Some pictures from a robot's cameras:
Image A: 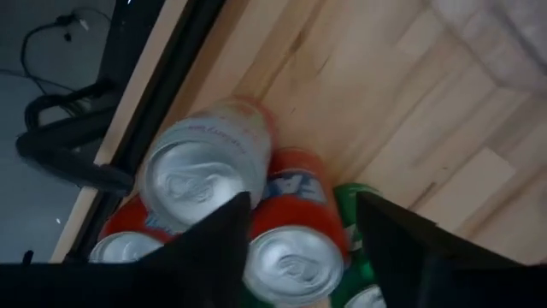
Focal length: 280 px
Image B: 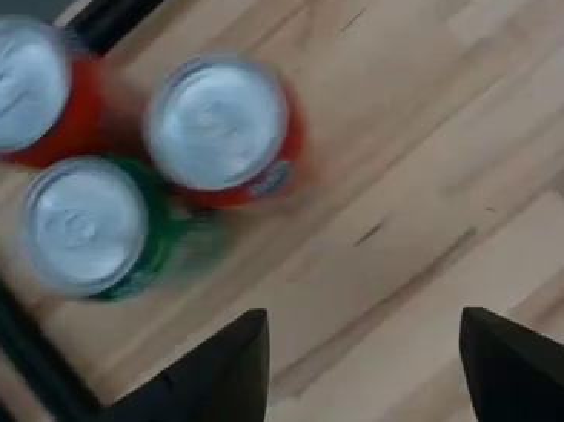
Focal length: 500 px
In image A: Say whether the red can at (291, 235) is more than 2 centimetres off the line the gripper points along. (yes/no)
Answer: Yes.
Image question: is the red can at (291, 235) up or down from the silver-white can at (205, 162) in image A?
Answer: down
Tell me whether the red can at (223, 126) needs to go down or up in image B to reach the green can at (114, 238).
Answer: down
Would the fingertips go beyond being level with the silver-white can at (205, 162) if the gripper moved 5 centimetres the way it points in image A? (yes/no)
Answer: Yes.
